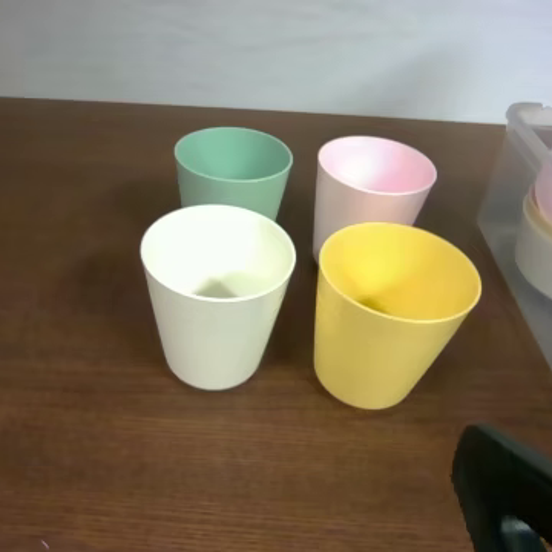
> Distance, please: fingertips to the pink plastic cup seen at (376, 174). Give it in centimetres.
30.7 centimetres
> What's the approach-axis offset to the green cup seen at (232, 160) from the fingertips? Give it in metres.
0.296 metres
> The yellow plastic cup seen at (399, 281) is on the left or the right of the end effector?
right
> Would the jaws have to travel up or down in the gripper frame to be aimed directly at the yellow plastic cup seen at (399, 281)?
down
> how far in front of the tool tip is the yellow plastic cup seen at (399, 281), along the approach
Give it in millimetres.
186 millimetres
